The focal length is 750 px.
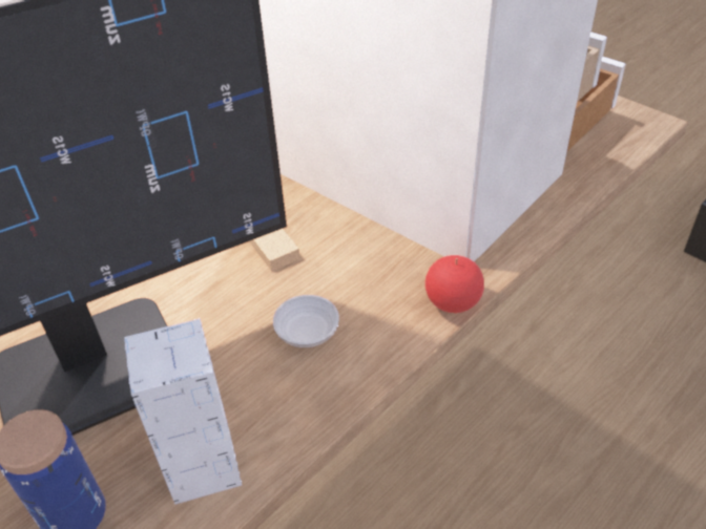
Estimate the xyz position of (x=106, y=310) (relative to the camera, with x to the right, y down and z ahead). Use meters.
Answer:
(-0.328, 0.061, 0.990)

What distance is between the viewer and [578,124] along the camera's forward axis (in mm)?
1193

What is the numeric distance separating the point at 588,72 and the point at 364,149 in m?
0.369

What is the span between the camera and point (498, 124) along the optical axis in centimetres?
91.2

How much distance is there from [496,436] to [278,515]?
0.588 m

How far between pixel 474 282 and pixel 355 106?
283mm

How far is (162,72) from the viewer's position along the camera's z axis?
729mm

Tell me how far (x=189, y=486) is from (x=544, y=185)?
2.240ft

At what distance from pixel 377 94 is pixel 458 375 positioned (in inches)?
49.81

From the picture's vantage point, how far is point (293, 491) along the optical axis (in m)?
0.829

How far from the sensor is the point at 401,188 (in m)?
1.035

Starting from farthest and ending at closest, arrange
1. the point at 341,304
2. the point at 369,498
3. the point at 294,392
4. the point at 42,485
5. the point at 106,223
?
1. the point at 369,498
2. the point at 341,304
3. the point at 294,392
4. the point at 106,223
5. the point at 42,485

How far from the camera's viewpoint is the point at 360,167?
106.7 centimetres

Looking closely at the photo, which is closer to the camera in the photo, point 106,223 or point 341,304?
point 106,223

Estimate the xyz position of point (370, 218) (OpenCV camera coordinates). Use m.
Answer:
(0.026, -0.068, 1.121)

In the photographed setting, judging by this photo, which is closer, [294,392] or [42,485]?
[42,485]

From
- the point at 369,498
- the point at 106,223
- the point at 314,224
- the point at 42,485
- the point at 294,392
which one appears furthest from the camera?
the point at 369,498

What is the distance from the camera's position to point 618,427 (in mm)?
1951

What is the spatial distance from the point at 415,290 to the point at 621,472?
1.126 m

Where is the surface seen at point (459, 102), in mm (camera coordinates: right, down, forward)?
(124, -189, 881)

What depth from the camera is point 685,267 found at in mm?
2357

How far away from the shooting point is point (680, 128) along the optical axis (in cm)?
126.1
